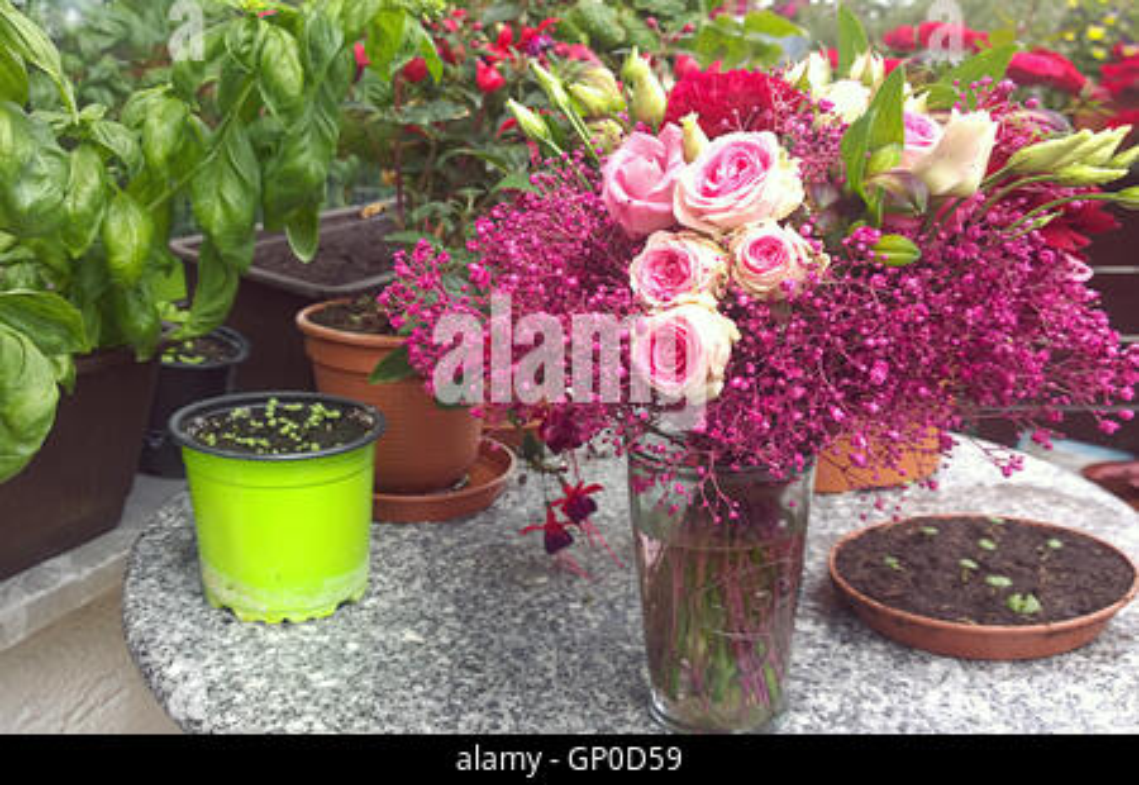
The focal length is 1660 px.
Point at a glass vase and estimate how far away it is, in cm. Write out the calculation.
Location: (717, 591)
Opposite edges: (717, 472), (722, 730)
Size in pixels = sqrt((722 - 717)^2 + (730 - 472)^2) = 258 px
Real size: about 15.5 cm
Distance from the camera = focal length * real size / size in pixels = 1660 * 15.5 / 258 = 99.7 cm
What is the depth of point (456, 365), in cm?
94.1
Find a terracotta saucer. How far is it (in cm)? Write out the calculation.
Location: (454, 497)
Opposite edges: (375, 520), (515, 462)
Size in pixels = sqrt((515 - 375)^2 + (520 - 462)^2) = 152 px
Real size: about 11.8 cm
Distance from the camera = focal length * real size / size in pixels = 1660 * 11.8 / 152 = 128.9 cm
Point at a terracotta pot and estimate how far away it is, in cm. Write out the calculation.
Location: (406, 411)
Opposite edges: (302, 312), (459, 479)
Size in pixels = sqrt((459 - 302)^2 + (479 - 312)^2) = 229 px
Real size: about 17.7 cm
Distance from the camera = focal length * real size / size in pixels = 1660 * 17.7 / 229 = 128.3 cm
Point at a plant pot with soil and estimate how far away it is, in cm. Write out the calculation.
Location: (279, 500)
Opposite edges: (269, 393), (294, 621)
Size in pixels = sqrt((294 - 269)^2 + (621 - 393)^2) = 229 px
Real size: about 15.5 cm
Distance from the camera = focal length * real size / size in pixels = 1660 * 15.5 / 229 = 112.4 cm
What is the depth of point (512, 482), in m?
1.369
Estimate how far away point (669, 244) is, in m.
0.886
